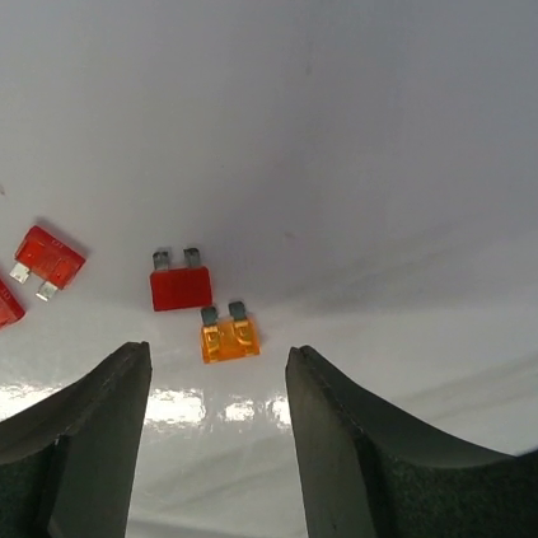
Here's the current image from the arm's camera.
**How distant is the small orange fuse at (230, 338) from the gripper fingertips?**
Approximately 1.6 centimetres.

